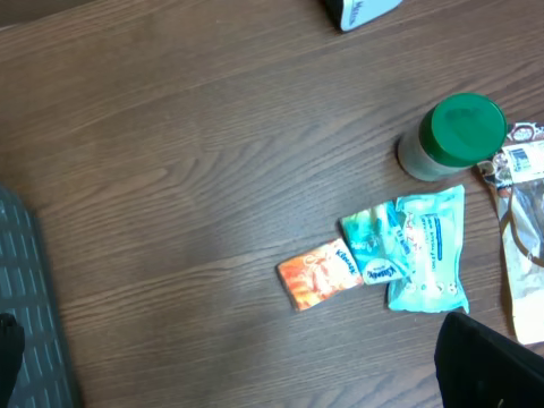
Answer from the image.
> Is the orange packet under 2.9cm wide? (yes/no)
no
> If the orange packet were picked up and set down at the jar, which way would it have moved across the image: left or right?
right
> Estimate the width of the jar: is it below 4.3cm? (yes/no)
no
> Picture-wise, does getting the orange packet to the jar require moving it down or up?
up
